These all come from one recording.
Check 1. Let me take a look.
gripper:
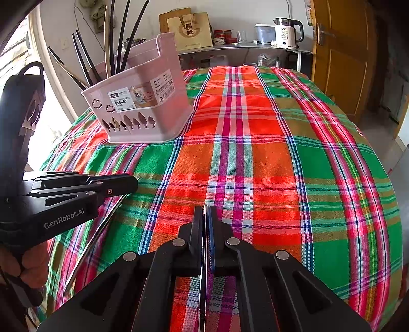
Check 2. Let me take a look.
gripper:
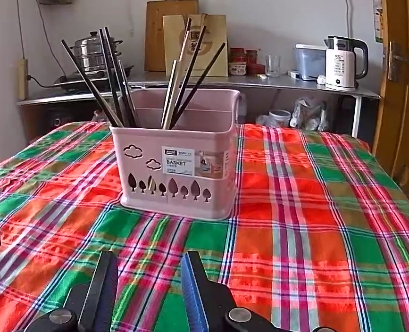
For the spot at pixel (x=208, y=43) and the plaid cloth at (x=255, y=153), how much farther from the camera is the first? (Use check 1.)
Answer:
around 74.8 cm
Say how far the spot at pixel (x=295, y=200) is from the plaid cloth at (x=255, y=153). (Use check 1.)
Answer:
around 6.6 cm
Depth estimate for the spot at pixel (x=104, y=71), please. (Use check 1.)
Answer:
around 18.0 cm
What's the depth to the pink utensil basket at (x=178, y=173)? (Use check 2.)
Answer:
around 33.7 cm
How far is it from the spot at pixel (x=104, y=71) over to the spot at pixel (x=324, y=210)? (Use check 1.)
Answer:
around 34.4 cm
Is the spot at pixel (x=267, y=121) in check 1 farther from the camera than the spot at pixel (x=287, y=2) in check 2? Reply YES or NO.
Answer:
NO
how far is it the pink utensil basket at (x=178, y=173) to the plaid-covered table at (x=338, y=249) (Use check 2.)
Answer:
around 20.5 cm
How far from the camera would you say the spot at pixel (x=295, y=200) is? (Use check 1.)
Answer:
around 12.0 cm
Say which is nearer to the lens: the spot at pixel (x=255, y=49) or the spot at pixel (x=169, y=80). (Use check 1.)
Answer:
the spot at pixel (x=169, y=80)
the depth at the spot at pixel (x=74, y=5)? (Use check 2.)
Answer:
around 153.4 cm
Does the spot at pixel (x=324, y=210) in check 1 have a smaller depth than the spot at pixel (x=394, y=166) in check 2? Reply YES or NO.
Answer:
YES
